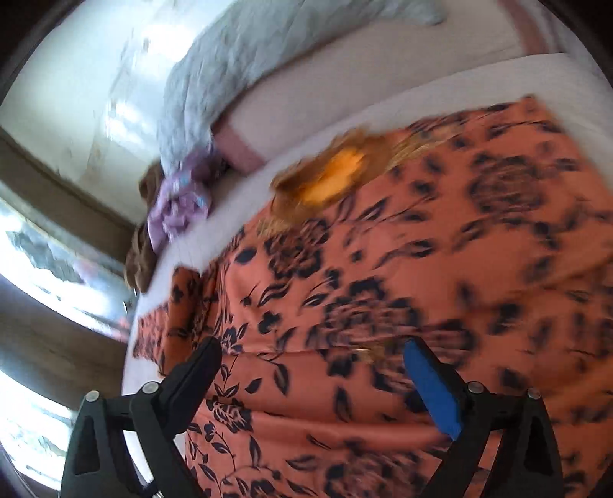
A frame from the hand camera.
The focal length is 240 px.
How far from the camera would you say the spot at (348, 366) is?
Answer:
13 centimeters
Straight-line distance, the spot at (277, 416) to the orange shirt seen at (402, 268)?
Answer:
13 centimeters
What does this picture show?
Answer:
A gripper is held over a rumpled orange garment or cloth with a dark floral print, spread on a pale cushioned surface.
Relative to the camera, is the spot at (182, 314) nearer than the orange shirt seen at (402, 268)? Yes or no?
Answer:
No
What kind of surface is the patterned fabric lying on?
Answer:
It is lying on a pale, soft surface that looks like a couch or bed.
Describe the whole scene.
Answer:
A large piece of orange fabric with dark flowers and leaves is spread over a light, padded surface, with two dark gripper fingers in front of it, one with a blue patch. Behind it are a fuzzy grey item and a small purple and brown bundle of cloth. Bright, glossy areas show at the left, and the corners of the view are dark.
